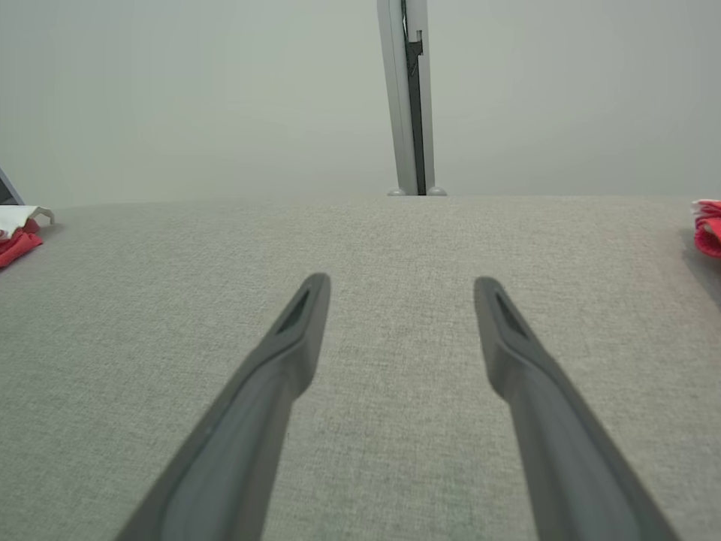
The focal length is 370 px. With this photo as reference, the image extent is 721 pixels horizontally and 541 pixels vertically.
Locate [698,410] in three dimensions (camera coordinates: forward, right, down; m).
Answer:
(0.145, 0.152, 0.064)

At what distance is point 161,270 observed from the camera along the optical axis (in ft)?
1.073

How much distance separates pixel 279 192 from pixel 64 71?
468 millimetres

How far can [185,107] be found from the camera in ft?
2.368

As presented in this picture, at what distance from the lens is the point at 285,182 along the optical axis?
0.755 metres

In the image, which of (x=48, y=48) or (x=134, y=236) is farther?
(x=48, y=48)

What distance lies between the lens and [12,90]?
0.802 meters

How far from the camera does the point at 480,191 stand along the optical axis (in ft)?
2.162

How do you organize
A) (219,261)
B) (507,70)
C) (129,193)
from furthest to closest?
(129,193)
(507,70)
(219,261)

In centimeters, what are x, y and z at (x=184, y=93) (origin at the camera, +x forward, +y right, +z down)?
(70.5, -32.1, -32.5)

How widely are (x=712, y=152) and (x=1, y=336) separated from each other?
2.872 ft

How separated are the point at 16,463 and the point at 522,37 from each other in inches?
26.51

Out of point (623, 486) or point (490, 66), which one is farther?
point (490, 66)

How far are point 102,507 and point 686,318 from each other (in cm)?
30.9

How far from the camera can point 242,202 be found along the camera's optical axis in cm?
45.5

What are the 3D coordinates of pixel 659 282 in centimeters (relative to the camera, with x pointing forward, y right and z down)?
(21.2, 19.1, 0.8)

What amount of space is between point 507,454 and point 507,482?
0.037ft

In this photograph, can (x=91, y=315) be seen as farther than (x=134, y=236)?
No

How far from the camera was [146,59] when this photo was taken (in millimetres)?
688

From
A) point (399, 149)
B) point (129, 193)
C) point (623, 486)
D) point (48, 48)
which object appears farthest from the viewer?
point (129, 193)

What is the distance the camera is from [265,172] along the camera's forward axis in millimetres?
753

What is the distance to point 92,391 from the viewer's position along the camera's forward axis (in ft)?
0.740

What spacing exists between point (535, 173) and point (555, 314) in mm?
487
